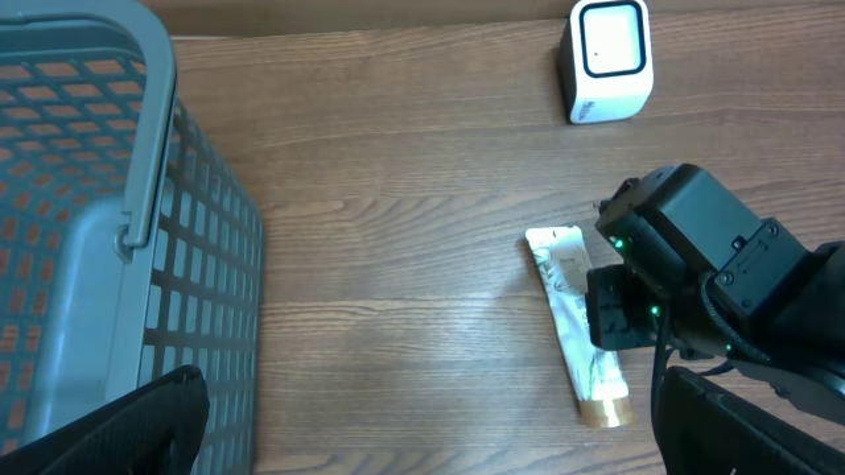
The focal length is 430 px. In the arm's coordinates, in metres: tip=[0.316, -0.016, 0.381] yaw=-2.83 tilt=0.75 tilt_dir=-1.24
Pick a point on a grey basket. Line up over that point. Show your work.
Grey basket: pixel (134, 236)
Where the gripper would land: (429, 373)
Offset right in the image ≈ -0.156 m
Offset up in the image ≈ 0.070 m
Image right, in the arm's axes = (cos(yaw), sin(yaw)) = (cos(-2.83), sin(-2.83)) = (-0.952, -0.307)
Image up, in the arm's axes = (-sin(yaw), cos(yaw)) = (0.307, -0.952)
Move = offset right · image right + offset up · image up = -0.156 · (-0.952, -0.307) + 0.070 · (0.307, -0.952) = (0.170, -0.019) m
New position = tip + move = (0.316, -0.016) + (0.170, -0.019) = (0.486, -0.035) m
Distance to move = √(0.170² + (-0.019)²) = 0.171 m
Lined up to begin with (within 0.02 m)? 0.171 ≥ 0.02, so no
